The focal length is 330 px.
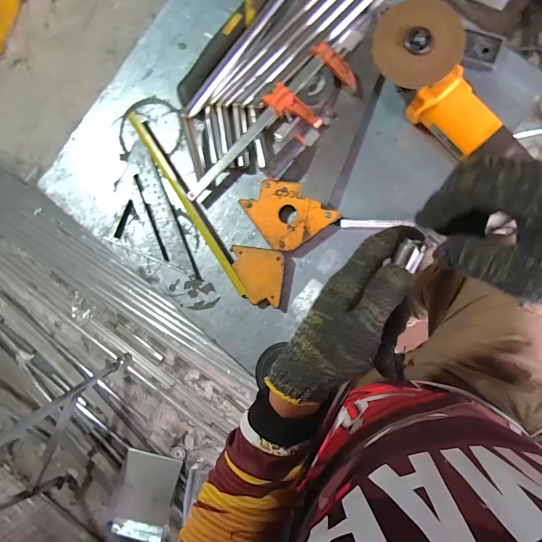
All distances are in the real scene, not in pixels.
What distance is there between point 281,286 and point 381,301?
0.246 m

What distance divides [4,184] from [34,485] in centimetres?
125.5

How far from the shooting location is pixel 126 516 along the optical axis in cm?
132.9

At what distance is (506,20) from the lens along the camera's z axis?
1.137 meters

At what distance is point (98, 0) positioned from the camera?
5.049 ft

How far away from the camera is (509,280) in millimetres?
208

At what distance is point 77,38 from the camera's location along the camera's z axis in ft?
5.138

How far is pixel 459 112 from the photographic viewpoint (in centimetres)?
41.1

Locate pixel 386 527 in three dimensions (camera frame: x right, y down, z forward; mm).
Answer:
(78, 173, 208)

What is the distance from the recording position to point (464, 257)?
228 millimetres

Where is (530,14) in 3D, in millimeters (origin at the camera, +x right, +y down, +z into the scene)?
(912, -894, 1161)

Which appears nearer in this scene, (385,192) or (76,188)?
(385,192)

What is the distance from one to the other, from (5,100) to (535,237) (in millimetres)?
2030

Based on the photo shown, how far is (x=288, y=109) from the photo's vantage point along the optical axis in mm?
487

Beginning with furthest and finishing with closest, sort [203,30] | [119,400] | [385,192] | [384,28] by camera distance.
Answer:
[119,400] > [203,30] > [385,192] > [384,28]

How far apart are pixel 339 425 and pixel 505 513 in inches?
9.32

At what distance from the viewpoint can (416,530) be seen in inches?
7.88

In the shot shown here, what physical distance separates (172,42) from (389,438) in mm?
642

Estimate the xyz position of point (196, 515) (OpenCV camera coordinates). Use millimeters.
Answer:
(-69, 231, 302)

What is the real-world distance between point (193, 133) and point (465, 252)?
42.9 cm

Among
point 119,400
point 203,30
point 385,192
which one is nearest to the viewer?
point 385,192

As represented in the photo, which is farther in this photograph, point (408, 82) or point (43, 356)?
point (43, 356)

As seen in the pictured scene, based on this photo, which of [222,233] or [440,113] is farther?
[222,233]
